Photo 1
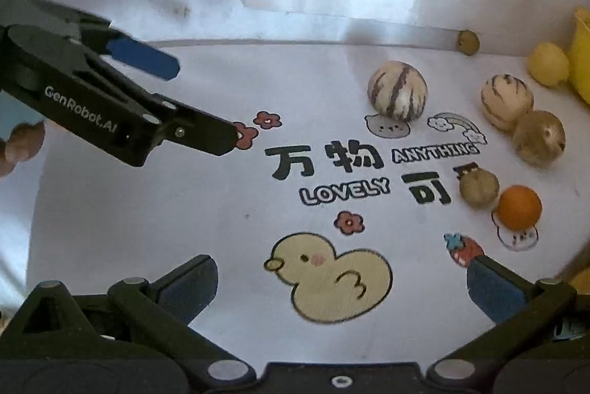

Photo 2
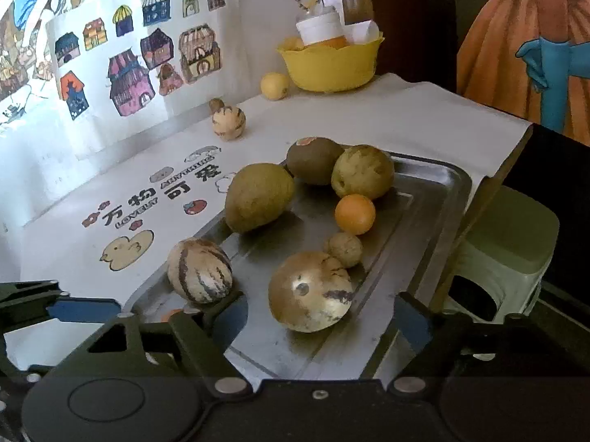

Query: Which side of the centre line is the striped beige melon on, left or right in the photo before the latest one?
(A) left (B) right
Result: (B)
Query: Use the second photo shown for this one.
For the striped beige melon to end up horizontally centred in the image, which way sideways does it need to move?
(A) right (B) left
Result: (A)
